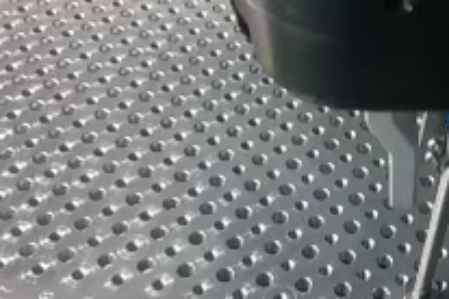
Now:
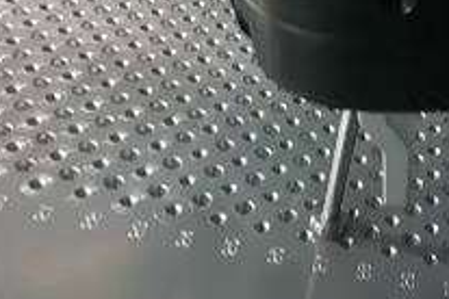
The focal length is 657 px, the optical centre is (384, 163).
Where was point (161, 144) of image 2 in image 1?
[258, 226]
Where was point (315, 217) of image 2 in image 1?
[406, 295]
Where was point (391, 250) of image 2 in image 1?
out of view
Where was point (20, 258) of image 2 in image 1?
out of view
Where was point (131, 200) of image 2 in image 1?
[240, 292]
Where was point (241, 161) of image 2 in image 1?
[332, 237]
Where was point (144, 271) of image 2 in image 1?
out of view
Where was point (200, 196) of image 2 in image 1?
[300, 280]
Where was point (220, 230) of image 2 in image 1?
out of view
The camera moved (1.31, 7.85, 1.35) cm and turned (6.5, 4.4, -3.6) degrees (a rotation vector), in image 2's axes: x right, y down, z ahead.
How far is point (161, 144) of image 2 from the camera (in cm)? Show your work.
Same point in image 1: (258, 226)
Lens distortion: small
With the camera's turn undone = (258, 226) rotated by (-6.5, -4.4, 3.6) degrees = (196, 294)
Shift in y = 294 - 144 = 150 px
Pixels from centre = 294 - 163 = 131 px
Depth = (focal length * move down - pixels from centre * move ahead) / shift = (657 * 7.85 - 131 * 1.35) / 150 = (5157.45 - 176.85) / 150 = 4980.6 / 150 = 33.2 cm
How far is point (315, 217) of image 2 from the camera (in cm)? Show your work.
Same point in image 1: (406, 295)
Lens distortion: small
With the camera's turn undone = (406, 295) rotated by (-6.5, -4.4, 3.6) degrees = (344, 374)
Shift in y = 374 - 217 = 157 px
Pixels from centre = 374 - 163 = 211 px
Depth = (focal length * move down - pixels from centre * move ahead) / shift = (657 * 7.85 - 211 * 1.35) / 157 = (5157.45 - 284.85) / 157 = 4872.6 / 157 = 31.0 cm
